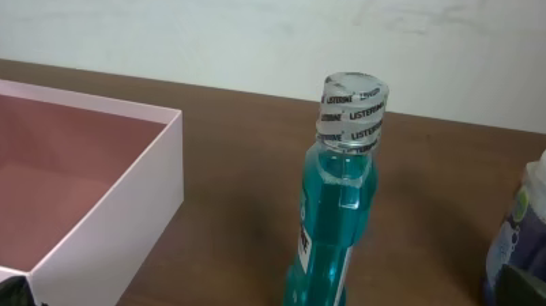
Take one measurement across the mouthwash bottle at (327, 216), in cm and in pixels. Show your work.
True size ~ 3.4 cm
Edge pixels: (299, 212), (366, 222)
Apparent size = sqrt((366 - 299)**2 + (222 - 212)**2) = 68 px
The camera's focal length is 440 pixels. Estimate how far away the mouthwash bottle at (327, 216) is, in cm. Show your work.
Depth = focal length * true size / apparent size = 440 * 3.4 / 68 = 22.0 cm
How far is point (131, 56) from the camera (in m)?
0.657
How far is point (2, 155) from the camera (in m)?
0.431
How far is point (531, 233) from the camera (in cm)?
27.4
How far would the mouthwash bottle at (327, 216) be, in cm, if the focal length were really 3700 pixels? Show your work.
Depth = focal length * true size / apparent size = 3700 * 3.4 / 68 = 185.0 cm
